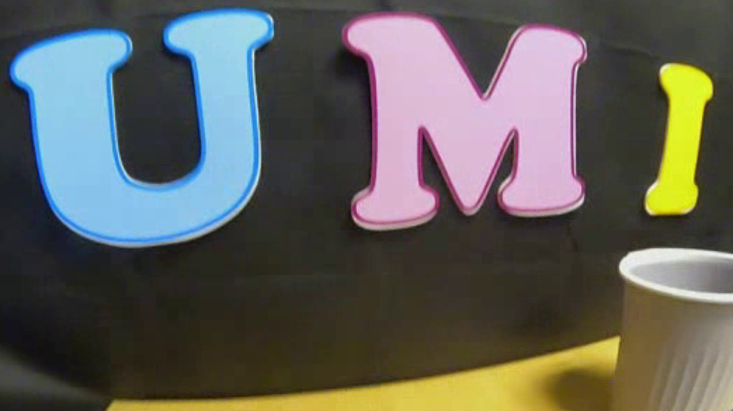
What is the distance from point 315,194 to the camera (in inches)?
20.53

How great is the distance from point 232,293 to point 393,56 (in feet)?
1.265

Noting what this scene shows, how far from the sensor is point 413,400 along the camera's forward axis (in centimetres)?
62.9

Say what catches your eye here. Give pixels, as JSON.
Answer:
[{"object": "bin", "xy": [692, 347]}]

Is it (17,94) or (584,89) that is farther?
(584,89)

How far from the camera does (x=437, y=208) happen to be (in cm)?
55.6

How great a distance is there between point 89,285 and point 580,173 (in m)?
0.686

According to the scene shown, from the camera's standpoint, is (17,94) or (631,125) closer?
(17,94)

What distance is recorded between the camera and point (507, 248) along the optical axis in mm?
599

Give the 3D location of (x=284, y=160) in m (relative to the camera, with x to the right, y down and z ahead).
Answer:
(-0.092, -0.059, 0.502)

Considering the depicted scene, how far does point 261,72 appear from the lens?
1.535 ft

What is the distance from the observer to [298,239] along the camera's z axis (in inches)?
21.08

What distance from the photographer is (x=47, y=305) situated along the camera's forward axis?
0.476 meters

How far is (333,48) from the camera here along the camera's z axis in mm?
477

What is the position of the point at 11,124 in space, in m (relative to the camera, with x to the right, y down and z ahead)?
(-0.416, -0.127, 0.408)

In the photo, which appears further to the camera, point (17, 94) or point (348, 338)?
point (348, 338)

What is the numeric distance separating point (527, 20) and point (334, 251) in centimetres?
42.3

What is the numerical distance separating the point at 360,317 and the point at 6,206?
1.648ft
